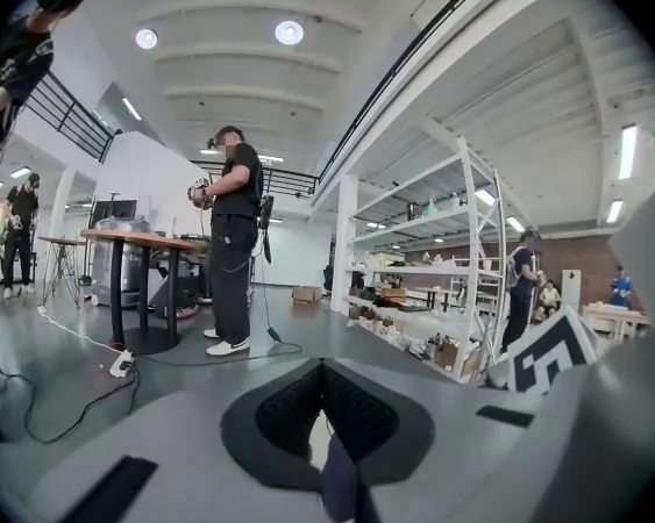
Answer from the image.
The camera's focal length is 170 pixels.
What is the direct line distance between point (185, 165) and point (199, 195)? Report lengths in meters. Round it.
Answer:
About 3.1 meters apart.
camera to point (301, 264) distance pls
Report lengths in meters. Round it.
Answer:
It's roughly 5.9 meters from the lens.
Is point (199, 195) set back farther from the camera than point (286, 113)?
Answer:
Nope
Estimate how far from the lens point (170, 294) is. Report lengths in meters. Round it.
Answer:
Close to 1.0 meters.
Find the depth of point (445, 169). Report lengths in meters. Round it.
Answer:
Looks like 1.2 meters.
